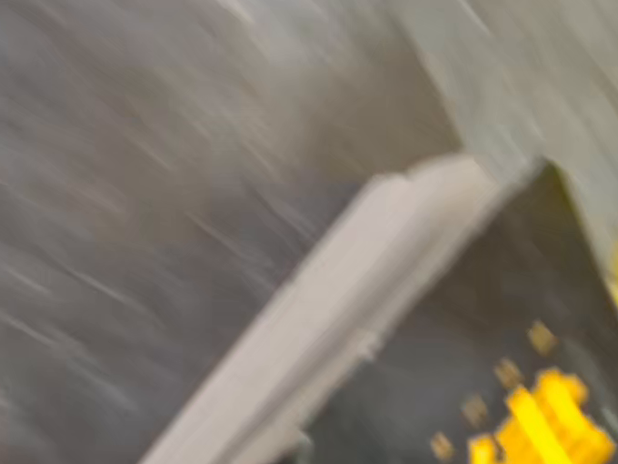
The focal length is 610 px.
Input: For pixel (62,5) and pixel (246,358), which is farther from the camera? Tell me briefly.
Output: Probably pixel (246,358).
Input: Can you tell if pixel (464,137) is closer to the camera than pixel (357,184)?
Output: No
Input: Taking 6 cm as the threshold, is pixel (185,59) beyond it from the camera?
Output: Yes
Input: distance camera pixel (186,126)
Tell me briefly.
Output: Somewhere near 11.2 cm.
